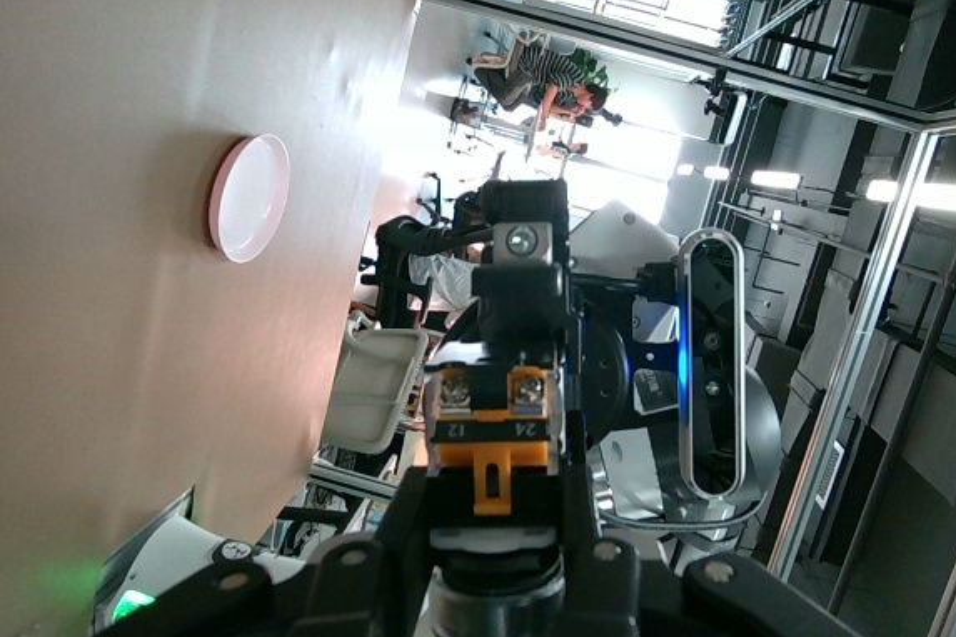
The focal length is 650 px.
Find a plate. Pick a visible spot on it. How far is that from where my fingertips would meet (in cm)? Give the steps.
Where the fingertips would meet: pixel (498, 501), depth ≈ 16.4 cm
Plate: pixel (251, 190), depth ≈ 90.8 cm
Ahead = object depth − fingertip depth = 90.8 − 16.4 = 74.4 cm
Right of the fingertips ≈ -39.5 cm
Down from the fingertips ≈ -15.6 cm
Total distance = √(ahead² + right² + down²) = √(74.4² + (-39.5)² + (-15.6)²) = 85.7 cm
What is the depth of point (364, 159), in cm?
141.8
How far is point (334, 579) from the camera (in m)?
0.110
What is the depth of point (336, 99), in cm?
118.0
